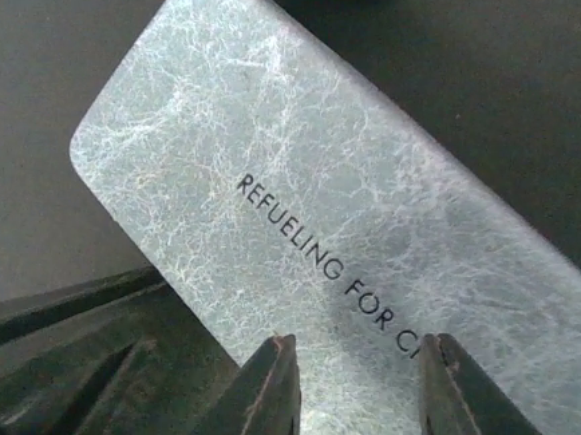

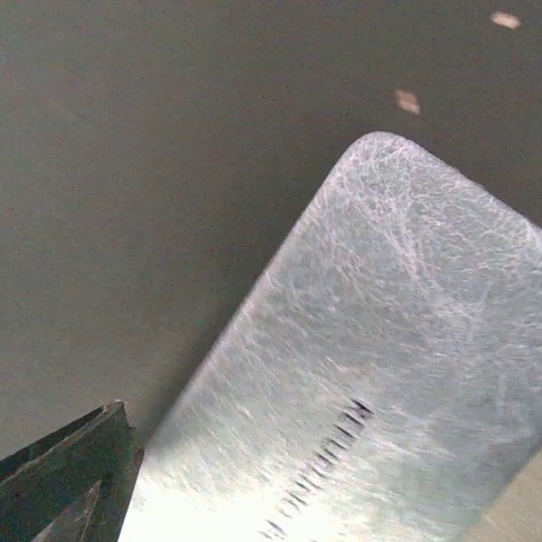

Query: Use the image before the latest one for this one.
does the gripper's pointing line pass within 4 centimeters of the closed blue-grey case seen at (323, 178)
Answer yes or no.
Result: yes
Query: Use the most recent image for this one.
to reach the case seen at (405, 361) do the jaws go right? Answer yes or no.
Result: yes
